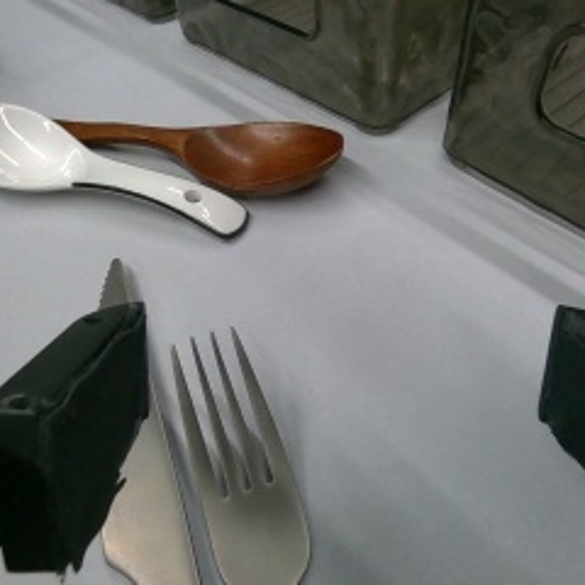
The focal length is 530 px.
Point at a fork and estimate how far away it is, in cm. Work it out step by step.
Position in the image: (259, 532)
Endpoints: (193, 475), (282, 449)
Apparent size = sqrt((282 - 193)**2 + (475 - 449)**2) = 93 px
Physical size ~ 2.4 cm
Depth = focal length * physical size / apparent size = 530 * 2.4 / 93 = 13.7 cm
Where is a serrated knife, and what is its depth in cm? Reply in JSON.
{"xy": [147, 542], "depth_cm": 12.5}
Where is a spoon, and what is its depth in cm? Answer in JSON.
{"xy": [6, 145], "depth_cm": 22.0}
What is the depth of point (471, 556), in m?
0.12
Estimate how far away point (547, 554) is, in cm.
11.8
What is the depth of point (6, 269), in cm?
19.2
